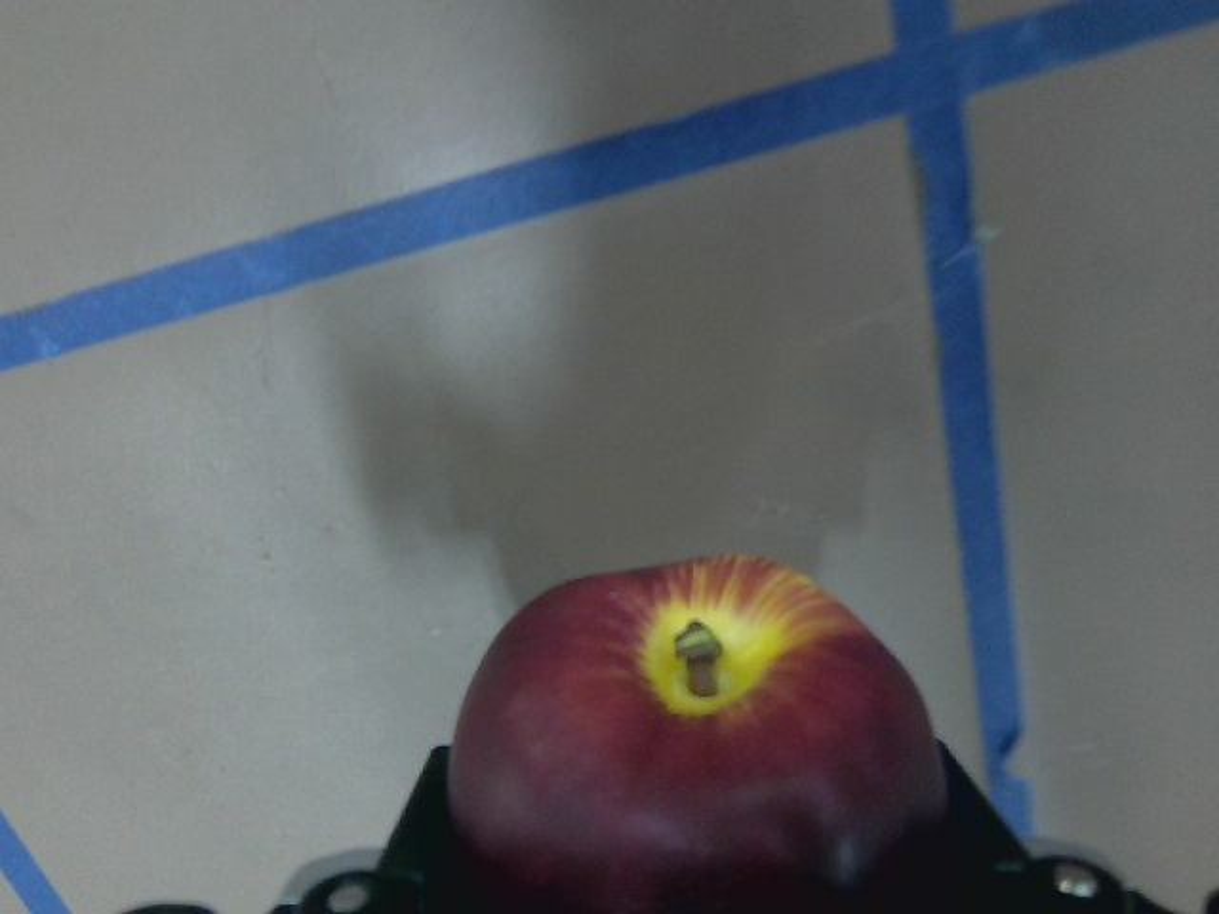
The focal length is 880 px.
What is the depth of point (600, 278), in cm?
16.5
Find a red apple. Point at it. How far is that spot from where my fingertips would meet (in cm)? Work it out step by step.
Where the fingertips would meet: at (683, 777), depth ~ 16.0 cm
Red apple: at (682, 734), depth ~ 12.0 cm
Ahead = object depth - fingertip depth = 12.0 - 16.0 = -4.0 cm
Right of the fingertips ~ -0.3 cm
Down from the fingertips ~ -2.0 cm
Total distance = sqrt(ahead**2 + right**2 + down**2) = sqrt((-4.0)**2 + (-0.3)**2 + (-2.0)**2) = 4.5 cm
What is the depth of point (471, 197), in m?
0.160
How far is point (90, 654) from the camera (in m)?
0.195
